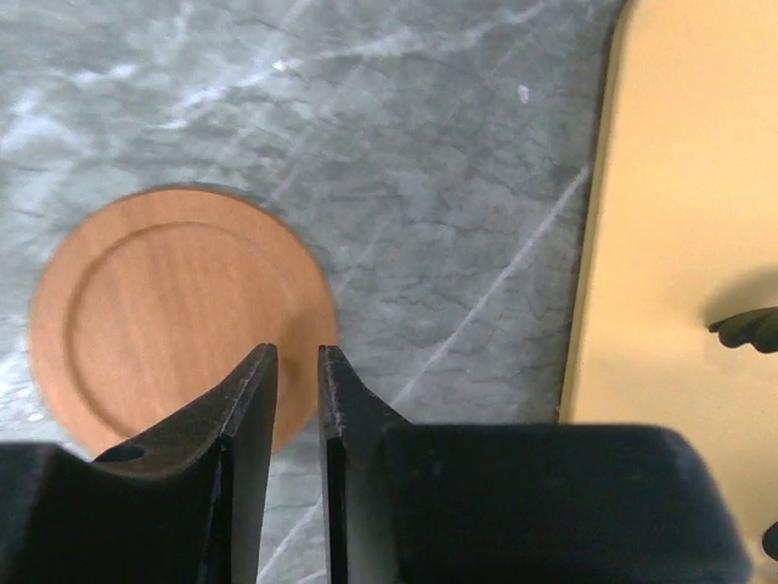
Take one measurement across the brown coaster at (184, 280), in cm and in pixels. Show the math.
Physical span ≈ 9.0 cm
Edges: (31, 321), (335, 315)
Apparent span = √((335 − 31)² + (321 − 315)²) = 304 px
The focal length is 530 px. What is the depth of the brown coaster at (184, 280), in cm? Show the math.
Distance = focal length × physical span / apparent span = 530 × 9.0 / 304 = 15.7 cm
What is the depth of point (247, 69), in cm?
15.8
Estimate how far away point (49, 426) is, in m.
0.16
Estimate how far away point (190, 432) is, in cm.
8.9
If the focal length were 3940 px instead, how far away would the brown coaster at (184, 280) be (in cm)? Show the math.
Distance = focal length × physical span / apparent span = 3940 × 9.0 / 304 = 116.6 cm
